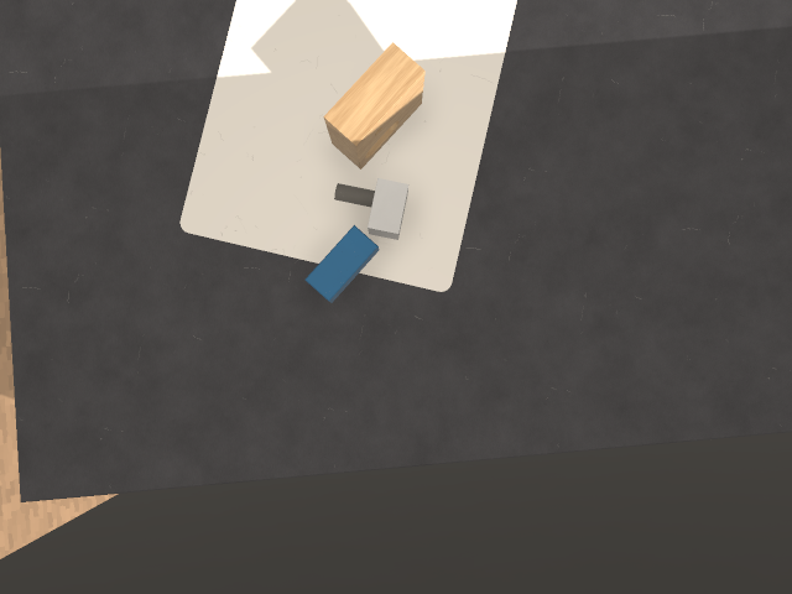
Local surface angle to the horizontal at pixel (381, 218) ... 0 degrees
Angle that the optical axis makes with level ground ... 87 degrees
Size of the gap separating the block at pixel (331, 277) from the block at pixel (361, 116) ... 8.0 cm
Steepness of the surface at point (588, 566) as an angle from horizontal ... 90 degrees
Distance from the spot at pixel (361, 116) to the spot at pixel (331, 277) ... 19.9 cm
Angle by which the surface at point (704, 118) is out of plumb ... 90 degrees
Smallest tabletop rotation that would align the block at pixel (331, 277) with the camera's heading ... 40 degrees
